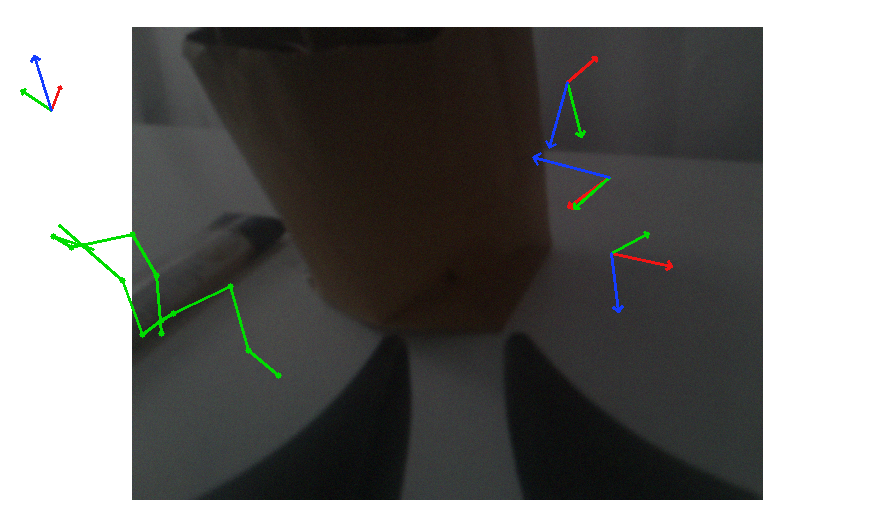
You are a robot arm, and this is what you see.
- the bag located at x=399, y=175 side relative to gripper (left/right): left
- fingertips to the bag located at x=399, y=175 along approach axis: 19 cm
